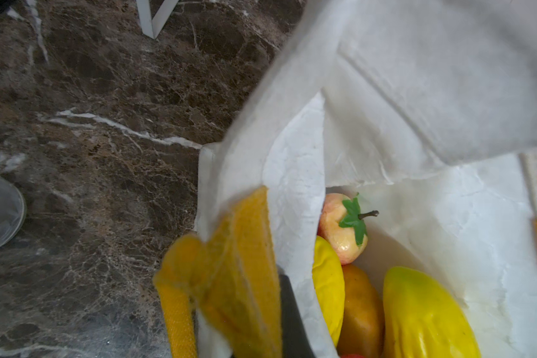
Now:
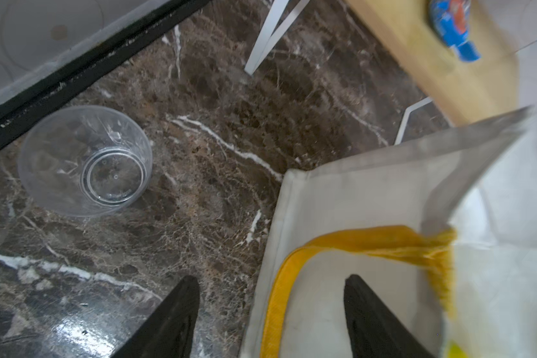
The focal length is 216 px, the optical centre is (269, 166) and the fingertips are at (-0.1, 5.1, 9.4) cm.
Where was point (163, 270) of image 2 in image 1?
[78, 315]
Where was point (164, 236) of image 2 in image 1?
[70, 272]
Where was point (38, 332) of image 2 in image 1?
out of view
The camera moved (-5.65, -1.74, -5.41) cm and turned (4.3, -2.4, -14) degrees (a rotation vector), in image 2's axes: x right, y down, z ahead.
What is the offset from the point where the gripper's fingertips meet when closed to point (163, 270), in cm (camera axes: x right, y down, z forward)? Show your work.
In image 1: (78, 315)
Lens distortion: small
Without the rotation = (78, 315) rotated by (-4.3, 2.4, 14) degrees = (53, 282)
Disparity in x = 53 - 163 = -110 px
Pixels from centre = 53 - 269 = -216 px
Depth = (focal length * move right - pixels from centre * move ahead) / disparity = (216 * (-5.65) - (-216) * (-5.41)) / (-110) = (-1220.4 - 1168.56) / (-110) = -2388.96 / (-110) = 21.7 cm
Right of the camera ~ -10.7 cm
Down from the camera ~ 9.8 cm
Offset = (right, down, depth) - fingertips = (-10.7, 9.8, 21.7) - (-0.1, 5.1, 9.4) = (-10.6, 4.7, 12.3) cm
Is that point where the fingertips would close? no
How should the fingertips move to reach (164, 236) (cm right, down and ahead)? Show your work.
In image 1: (70, 272)
Lens distortion: small
Without the rotation = (70, 272) rotated by (-4.3, 2.4, 14) degrees = (59, 237)
Disparity in x = 59 - 164 = -105 px
Pixels from centre = 59 - 269 = -210 px
Depth = (focal length * move right - pixels from centre * move ahead) / disparity = (216 * (-5.65) - (-210) * (-5.41)) / (-105) = (-1220.4 - 1136.1) / (-105) = -2356.5 / (-105) = 22.4 cm
Right of the camera ~ -11.0 cm
Down from the camera ~ 6.8 cm
Offset = (right, down, depth) - fingertips = (-11.0, 6.8, 22.4) - (-0.1, 5.1, 9.4) = (-10.9, 1.7, 13.0) cm
Is that point where the fingertips would close? no
